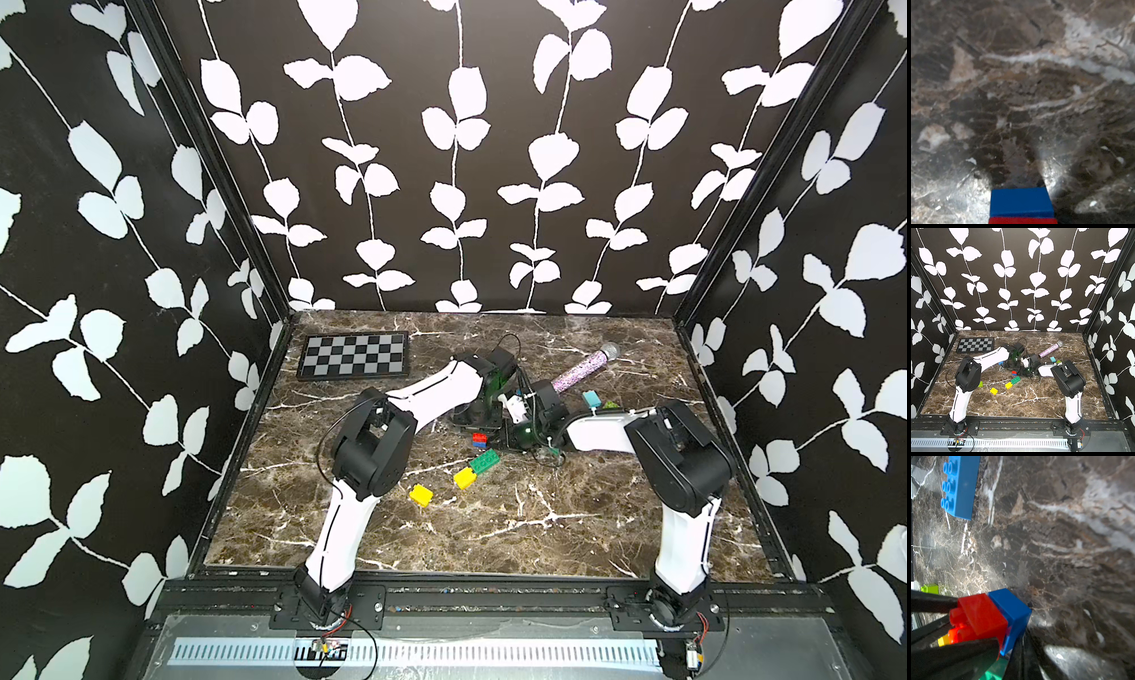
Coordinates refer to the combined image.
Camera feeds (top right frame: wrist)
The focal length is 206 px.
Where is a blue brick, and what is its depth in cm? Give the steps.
Location: (1021, 201)
Endpoints: (990, 202), (1051, 202)
Size in pixels = 1051 - 990 = 61 px
Physical size ≈ 3.1 cm
Distance from the camera = focal length × physical size / size in pixels = 206 × 3.1 / 61 = 10.5 cm
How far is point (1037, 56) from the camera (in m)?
0.094
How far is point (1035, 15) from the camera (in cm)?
8.8
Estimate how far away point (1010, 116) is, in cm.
10.3
